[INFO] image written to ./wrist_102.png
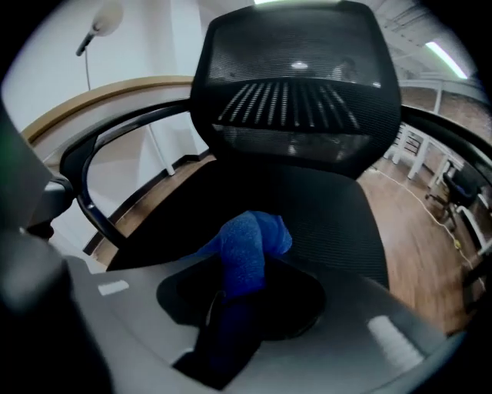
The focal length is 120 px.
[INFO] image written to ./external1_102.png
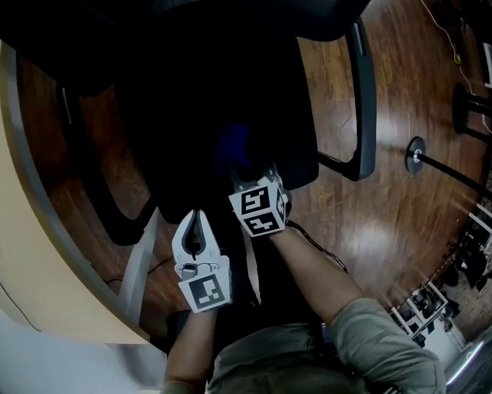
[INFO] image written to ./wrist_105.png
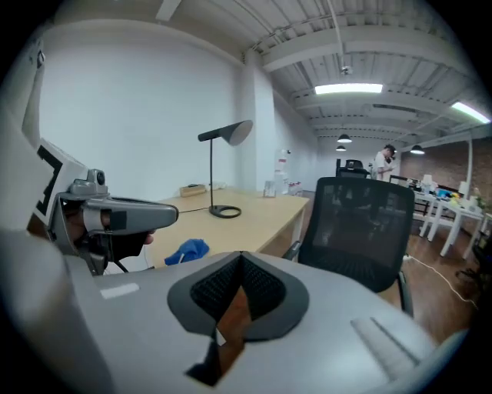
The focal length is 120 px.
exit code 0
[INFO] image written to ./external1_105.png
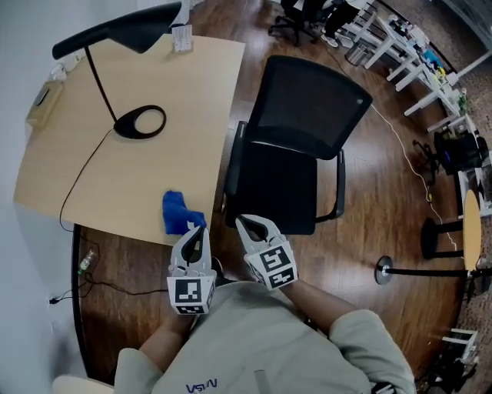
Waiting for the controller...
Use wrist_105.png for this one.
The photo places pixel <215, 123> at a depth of 1276 mm.
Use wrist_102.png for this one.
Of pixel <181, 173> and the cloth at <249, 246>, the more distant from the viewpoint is pixel <181, 173>.
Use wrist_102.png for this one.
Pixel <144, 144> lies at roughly 943 mm from the camera.
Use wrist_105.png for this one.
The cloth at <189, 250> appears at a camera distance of 269 mm.
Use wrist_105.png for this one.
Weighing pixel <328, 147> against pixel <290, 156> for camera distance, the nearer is pixel <290, 156>.
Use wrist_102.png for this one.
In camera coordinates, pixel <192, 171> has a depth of 1335 mm.
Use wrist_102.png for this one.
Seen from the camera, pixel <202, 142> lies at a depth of 1451 mm.
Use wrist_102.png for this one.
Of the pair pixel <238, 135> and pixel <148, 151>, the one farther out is pixel <148, 151>.
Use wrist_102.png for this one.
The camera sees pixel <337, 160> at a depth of 232 mm.
